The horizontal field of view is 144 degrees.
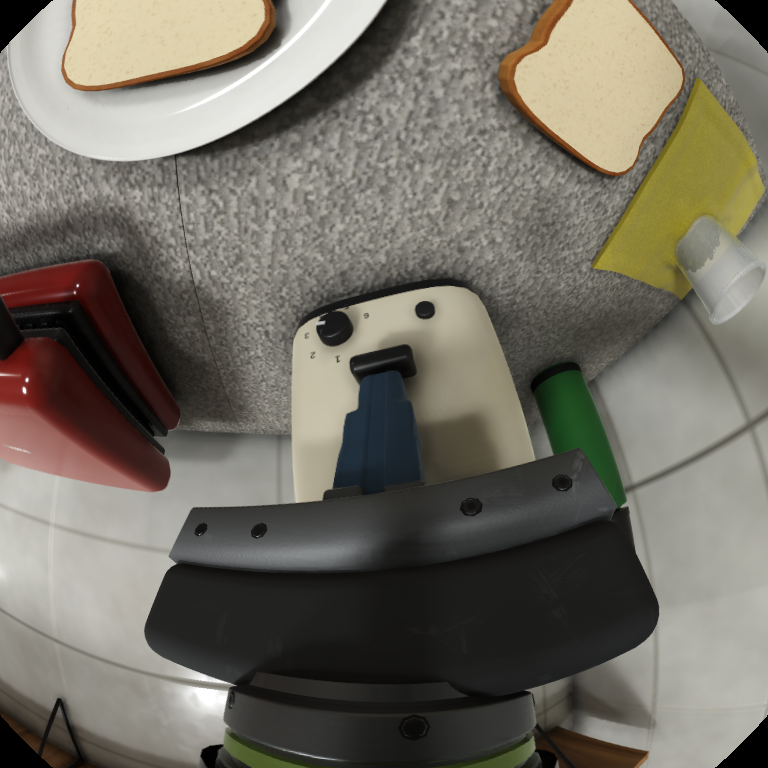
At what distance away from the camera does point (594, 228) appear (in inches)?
6.92

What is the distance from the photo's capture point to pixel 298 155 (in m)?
0.126

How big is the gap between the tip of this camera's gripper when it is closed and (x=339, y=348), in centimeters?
5.6

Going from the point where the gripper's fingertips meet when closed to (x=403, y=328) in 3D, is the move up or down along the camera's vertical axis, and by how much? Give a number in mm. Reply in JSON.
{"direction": "up", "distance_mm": 38}

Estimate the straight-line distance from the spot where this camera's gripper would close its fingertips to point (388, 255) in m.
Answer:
0.099

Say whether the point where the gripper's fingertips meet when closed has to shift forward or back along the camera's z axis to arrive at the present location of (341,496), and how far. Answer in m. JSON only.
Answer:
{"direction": "back", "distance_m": 0.073}

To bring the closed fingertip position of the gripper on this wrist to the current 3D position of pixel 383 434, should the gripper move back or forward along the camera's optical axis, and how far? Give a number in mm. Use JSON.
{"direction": "back", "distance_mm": 47}

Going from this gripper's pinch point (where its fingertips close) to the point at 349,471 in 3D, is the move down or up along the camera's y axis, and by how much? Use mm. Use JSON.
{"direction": "down", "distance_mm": 25}

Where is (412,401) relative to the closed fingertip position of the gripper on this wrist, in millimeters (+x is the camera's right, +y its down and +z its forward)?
(15, 7, 12)

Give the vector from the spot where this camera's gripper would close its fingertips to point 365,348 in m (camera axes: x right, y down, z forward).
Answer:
(-0.012, -0.025, 0.035)

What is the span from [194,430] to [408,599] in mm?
455

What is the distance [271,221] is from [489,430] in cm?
17.4

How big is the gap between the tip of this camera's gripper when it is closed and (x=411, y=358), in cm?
2.1

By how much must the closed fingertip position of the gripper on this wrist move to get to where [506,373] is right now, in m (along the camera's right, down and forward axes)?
(0.076, -0.009, 0.025)

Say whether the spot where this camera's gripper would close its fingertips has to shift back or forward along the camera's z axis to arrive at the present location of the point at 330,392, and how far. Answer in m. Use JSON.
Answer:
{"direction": "forward", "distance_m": 0.027}

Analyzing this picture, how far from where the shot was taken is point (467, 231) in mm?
182

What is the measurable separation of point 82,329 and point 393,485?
213 mm

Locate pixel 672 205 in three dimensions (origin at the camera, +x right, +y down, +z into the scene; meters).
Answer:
(0.238, -0.147, 0.139)

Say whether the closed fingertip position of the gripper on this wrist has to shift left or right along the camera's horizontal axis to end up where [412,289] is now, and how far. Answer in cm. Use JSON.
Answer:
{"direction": "right", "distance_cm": 1.9}

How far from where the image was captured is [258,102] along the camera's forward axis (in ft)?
0.278
